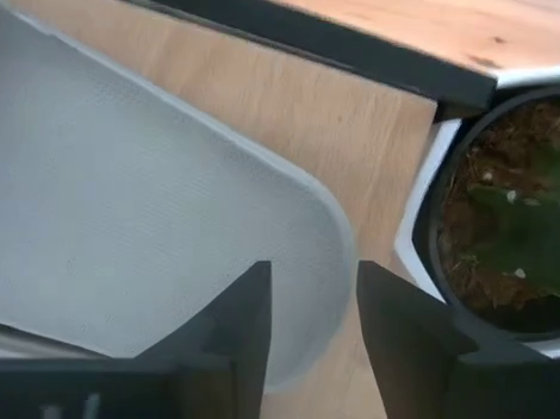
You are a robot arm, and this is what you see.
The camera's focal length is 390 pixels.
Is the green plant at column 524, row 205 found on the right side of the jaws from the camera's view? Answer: Yep
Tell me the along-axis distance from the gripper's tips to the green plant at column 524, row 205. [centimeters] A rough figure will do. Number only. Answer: 4
